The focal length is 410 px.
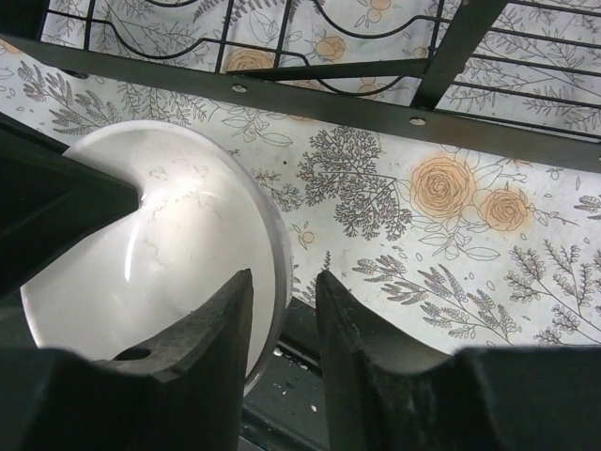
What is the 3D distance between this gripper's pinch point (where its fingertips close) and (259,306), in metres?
0.018

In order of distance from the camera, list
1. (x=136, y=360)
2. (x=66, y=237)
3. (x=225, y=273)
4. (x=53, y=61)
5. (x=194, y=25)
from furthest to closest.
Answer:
(x=194, y=25) → (x=53, y=61) → (x=225, y=273) → (x=66, y=237) → (x=136, y=360)

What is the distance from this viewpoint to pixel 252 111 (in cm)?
27.1

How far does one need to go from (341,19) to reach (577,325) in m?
0.246

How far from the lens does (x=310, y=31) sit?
271 mm

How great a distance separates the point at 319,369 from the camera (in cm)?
26.2

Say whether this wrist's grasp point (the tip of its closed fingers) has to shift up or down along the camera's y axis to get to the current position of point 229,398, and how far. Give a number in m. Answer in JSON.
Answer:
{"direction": "down", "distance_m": 0.018}

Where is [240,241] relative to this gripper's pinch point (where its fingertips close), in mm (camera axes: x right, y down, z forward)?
(-20, -13, 26)

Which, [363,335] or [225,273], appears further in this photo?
[225,273]

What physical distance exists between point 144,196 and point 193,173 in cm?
3.0

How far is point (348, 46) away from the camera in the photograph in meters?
0.269

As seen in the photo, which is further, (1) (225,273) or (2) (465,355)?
(1) (225,273)

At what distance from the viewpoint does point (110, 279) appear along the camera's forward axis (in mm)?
181

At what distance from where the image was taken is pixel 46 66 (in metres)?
0.283

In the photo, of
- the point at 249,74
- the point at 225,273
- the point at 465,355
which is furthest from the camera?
the point at 249,74

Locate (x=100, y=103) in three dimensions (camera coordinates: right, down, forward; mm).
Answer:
(-141, -85, 279)

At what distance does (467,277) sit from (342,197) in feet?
0.306

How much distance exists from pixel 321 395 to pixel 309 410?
13 mm

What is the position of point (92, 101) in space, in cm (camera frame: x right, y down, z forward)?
(-14.7, -8.8, 28.0)

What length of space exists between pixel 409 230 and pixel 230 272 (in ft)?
0.433

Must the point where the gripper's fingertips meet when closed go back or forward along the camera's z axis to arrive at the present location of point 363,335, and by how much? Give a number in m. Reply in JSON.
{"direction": "back", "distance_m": 0.062}

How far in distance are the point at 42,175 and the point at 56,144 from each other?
0.017 meters

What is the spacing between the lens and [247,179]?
0.132 meters

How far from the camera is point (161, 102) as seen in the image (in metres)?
0.276

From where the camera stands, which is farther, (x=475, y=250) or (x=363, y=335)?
(x=475, y=250)

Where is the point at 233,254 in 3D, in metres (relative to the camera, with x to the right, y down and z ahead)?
(-0.030, 0.013, 0.178)

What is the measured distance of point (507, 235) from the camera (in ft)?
0.848
